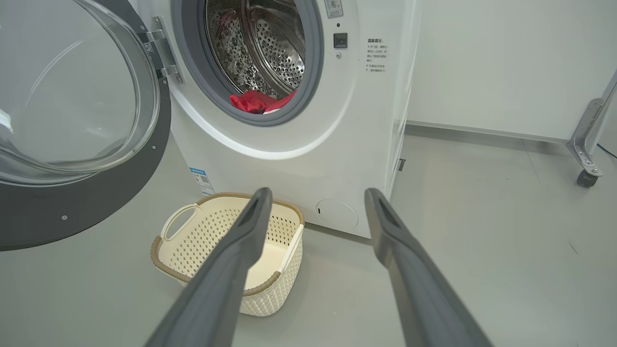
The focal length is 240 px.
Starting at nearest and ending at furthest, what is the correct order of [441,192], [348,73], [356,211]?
1. [348,73]
2. [356,211]
3. [441,192]

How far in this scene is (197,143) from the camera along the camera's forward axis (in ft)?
2.07

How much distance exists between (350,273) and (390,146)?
0.939ft

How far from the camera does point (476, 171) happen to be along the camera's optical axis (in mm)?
783

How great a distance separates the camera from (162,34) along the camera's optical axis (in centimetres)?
48.1

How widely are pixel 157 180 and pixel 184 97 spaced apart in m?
0.51

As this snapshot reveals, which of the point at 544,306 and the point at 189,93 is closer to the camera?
the point at 544,306

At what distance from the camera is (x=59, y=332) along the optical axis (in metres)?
0.43

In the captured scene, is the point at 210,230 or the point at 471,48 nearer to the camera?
the point at 210,230

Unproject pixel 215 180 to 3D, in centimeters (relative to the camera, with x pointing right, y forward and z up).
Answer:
(-27.1, 68.5, -1.9)

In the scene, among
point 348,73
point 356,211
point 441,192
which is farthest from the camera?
point 441,192

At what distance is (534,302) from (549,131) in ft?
2.25

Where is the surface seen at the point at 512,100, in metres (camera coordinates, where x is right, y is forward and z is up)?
(0.699, 0.806, 0.251)

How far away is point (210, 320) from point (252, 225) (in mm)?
35

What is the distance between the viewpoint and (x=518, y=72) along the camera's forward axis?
763 mm

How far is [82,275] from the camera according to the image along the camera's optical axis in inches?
21.96

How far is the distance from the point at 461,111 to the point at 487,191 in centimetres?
34.7

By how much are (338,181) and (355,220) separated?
0.11 meters

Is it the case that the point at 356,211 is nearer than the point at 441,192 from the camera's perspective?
Yes

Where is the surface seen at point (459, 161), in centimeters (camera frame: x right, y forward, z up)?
(53.8, 84.3, 4.2)

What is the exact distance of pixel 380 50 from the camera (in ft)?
1.15

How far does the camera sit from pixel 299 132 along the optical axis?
496 mm

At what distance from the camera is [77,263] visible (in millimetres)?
594
